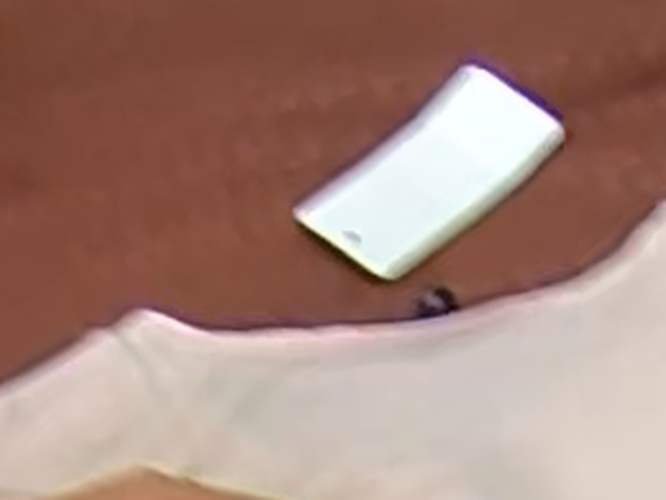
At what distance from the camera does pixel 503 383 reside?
22.38 inches

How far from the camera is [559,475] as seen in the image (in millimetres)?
545

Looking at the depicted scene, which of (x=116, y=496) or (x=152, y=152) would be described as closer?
(x=116, y=496)

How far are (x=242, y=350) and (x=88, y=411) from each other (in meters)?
0.061

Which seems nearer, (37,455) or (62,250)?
(37,455)

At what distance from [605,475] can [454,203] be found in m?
0.142

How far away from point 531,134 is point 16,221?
0.216m

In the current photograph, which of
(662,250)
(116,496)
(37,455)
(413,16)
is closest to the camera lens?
(116,496)

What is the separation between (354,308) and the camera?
592 millimetres

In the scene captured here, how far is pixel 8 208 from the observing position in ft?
2.056

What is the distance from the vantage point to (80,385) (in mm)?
560

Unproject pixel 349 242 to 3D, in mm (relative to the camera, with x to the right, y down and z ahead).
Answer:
(6, -3, 615)

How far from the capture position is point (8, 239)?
2.040 feet

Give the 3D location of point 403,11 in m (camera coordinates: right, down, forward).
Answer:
(0.040, -0.137, 0.913)

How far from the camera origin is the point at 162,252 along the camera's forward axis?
614mm

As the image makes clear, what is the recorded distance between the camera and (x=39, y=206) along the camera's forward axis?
0.623 meters

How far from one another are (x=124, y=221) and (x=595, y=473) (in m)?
0.206

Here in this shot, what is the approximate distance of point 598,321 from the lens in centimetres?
59.1

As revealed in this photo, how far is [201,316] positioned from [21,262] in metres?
0.080

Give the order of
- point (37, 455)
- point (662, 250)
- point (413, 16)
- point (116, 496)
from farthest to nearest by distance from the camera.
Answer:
point (413, 16) → point (662, 250) → point (37, 455) → point (116, 496)

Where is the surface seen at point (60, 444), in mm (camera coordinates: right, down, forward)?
(-96, 69, 547)

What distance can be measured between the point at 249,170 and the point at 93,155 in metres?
0.065

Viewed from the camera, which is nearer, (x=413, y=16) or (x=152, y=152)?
(x=152, y=152)
